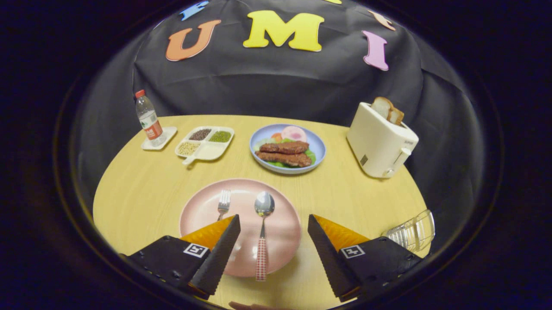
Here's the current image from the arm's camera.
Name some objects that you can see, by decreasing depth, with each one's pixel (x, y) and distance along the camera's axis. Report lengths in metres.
- blue plate: [317, 145], 0.401 m
- cooked brown meat: [296, 147], 0.340 m
- white divided dish: [206, 150], 0.330 m
- cooked brown meat: [300, 159], 0.310 m
- bread slice: [384, 106], 0.290 m
- white toaster: [381, 147], 0.273 m
- silver spoon: [264, 203], 0.234 m
- silver fork: [223, 206], 0.226 m
- pink plate: [283, 228], 0.206 m

